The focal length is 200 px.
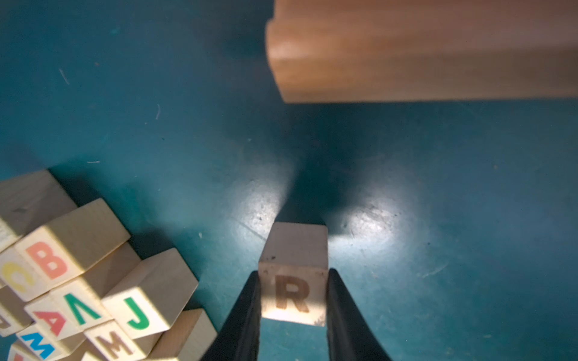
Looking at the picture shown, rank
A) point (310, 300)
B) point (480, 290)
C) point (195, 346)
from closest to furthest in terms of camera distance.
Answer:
point (310, 300) → point (480, 290) → point (195, 346)

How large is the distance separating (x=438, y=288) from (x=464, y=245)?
2.8 centimetres

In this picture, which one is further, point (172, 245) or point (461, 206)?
point (172, 245)

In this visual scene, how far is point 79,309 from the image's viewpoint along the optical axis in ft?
0.376

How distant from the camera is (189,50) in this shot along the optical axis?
9.6 cm

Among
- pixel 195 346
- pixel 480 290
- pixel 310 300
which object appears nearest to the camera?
pixel 310 300

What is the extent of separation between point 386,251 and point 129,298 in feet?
0.453

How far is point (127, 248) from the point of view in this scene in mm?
131

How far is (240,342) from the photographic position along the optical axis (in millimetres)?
62

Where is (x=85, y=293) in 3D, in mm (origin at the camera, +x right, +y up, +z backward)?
(-110, -61, -110)

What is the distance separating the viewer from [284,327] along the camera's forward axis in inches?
5.42

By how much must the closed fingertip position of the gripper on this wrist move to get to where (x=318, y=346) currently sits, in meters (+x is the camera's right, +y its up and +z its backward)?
(0.016, -0.059, -0.044)

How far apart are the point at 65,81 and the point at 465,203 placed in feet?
0.705

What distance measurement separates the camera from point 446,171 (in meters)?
0.095

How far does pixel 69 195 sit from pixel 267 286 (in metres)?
0.142

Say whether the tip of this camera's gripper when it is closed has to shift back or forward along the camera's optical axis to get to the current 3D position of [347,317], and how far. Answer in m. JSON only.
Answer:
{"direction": "back", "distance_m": 0.027}

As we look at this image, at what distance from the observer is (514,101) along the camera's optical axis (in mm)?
83

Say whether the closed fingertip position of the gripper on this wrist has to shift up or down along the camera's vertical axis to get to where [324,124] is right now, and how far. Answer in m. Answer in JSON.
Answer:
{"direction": "up", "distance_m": 0.073}

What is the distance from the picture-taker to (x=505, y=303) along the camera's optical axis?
10.9 cm

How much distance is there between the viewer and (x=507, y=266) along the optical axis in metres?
0.103

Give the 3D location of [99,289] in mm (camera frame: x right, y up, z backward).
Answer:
(-104, -60, -112)

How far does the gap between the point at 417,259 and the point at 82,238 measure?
0.182m

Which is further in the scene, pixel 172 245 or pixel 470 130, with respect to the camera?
pixel 172 245

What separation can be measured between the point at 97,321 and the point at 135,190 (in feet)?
0.234

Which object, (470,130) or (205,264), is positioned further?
(205,264)

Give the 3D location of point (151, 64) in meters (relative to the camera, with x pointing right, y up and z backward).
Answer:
(-0.068, 0.050, -0.100)

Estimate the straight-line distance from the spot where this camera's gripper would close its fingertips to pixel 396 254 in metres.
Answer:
0.057
